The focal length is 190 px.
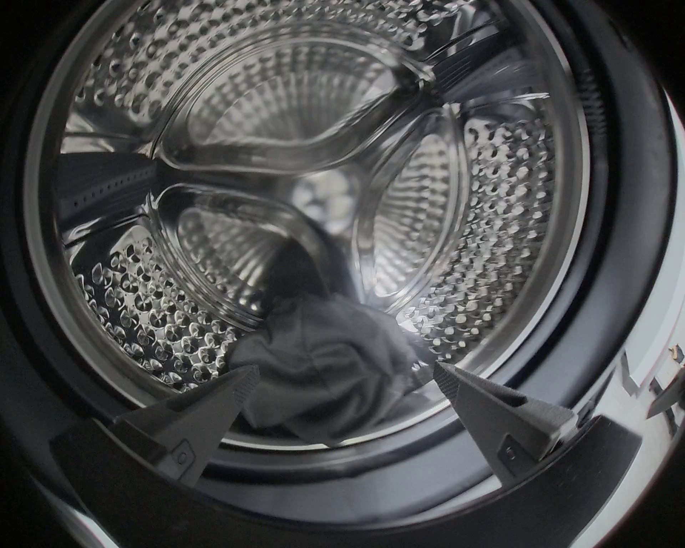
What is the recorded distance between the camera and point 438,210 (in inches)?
11.45

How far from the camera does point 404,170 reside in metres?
0.239

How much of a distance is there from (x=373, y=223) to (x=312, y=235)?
87mm

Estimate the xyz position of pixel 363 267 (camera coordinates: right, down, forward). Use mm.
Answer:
(32, -10, 286)

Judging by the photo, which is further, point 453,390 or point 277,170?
point 277,170

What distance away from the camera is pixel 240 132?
18.2cm

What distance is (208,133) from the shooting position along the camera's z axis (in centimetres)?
17.3

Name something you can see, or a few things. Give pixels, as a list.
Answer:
- dark grey garment (321, 386)

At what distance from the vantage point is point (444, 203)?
0.939ft

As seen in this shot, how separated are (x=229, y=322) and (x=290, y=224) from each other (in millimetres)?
177

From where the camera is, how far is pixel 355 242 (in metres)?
0.260

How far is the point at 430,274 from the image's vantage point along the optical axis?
33.5 cm

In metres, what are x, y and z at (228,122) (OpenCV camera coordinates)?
(-0.150, -0.198, 0.176)

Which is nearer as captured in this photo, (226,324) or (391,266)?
(226,324)

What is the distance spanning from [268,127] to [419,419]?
1.148 feet

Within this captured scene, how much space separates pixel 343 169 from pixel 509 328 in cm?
25.3

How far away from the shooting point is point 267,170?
0.661 ft

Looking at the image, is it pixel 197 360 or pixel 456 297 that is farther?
pixel 456 297
